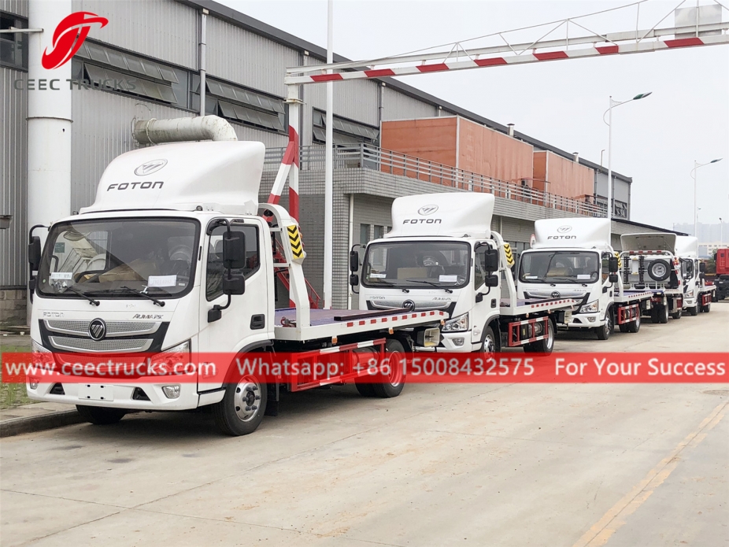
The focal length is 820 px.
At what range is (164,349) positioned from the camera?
25.7 ft

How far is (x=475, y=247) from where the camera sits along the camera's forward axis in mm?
13250

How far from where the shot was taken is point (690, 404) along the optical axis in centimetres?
1115

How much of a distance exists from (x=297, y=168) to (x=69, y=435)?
9.24 m

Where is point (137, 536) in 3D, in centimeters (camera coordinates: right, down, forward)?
(-151, 174, 543)

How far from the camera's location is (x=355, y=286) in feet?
44.8

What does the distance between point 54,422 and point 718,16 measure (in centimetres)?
1175

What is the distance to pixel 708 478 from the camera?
23.1 ft

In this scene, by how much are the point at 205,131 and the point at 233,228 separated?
11.8 metres

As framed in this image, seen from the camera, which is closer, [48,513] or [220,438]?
[48,513]

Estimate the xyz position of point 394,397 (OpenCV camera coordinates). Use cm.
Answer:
(43, 176, 1166)

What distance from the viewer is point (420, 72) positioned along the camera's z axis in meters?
15.4

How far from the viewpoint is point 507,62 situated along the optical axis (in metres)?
14.8

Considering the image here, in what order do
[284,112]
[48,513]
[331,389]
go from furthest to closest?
[284,112] → [331,389] → [48,513]

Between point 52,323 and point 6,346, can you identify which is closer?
point 52,323

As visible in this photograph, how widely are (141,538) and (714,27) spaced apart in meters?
12.2

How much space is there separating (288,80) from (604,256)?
883 cm

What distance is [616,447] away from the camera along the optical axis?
8.31 metres

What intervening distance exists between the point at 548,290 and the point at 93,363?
13614 millimetres

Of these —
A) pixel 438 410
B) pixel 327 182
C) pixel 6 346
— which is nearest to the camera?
pixel 438 410

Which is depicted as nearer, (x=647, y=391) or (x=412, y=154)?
(x=647, y=391)

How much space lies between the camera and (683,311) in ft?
111

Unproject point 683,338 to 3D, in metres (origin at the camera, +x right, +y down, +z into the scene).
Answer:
(8.33, 1.69, 21.36)
